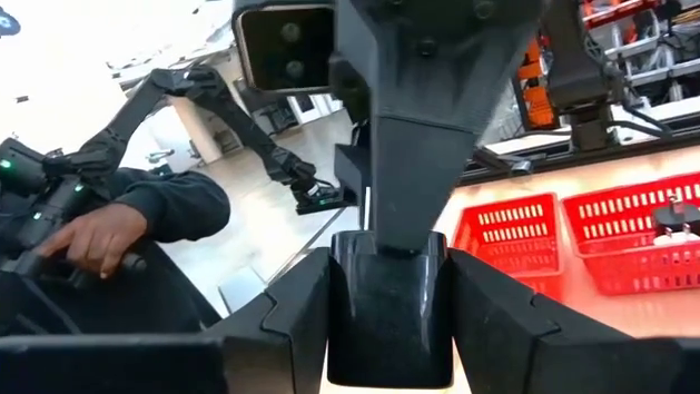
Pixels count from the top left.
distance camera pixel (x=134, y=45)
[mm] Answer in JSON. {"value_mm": 4042}
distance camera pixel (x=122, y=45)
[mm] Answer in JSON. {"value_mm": 3978}
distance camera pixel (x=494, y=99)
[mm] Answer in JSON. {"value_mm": 94}
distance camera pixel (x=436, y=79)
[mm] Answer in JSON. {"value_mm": 95}
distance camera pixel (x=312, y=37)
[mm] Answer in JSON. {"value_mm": 158}
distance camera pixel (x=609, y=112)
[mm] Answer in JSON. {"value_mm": 533}
